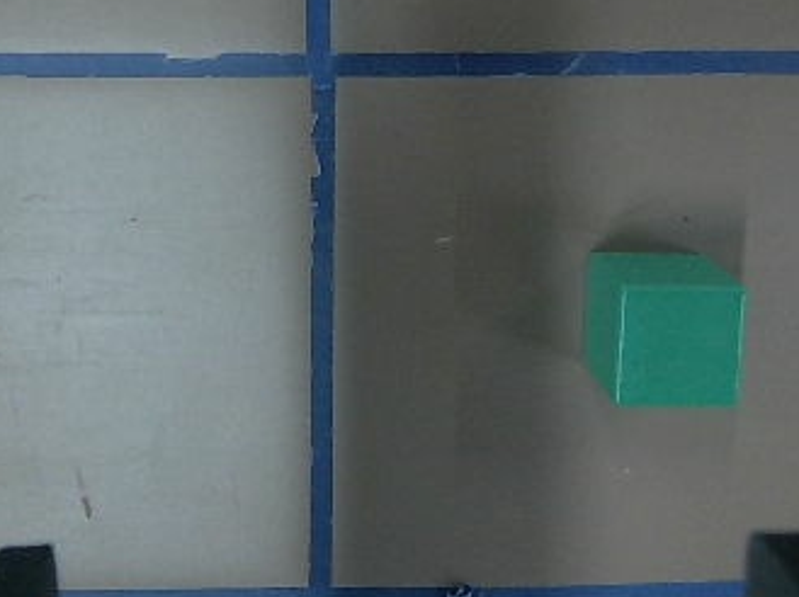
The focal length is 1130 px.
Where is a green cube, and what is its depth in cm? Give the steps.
Position in the image: (664, 311)
Endpoints: (586, 330), (741, 330)
Apparent size = 741 - 586 = 155 px
Real size ~ 6.1 cm
Distance = focal length * real size / apparent size = 1130 * 6.1 / 155 = 44.5 cm
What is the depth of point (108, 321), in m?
0.476
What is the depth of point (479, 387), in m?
0.485
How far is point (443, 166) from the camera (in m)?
0.466
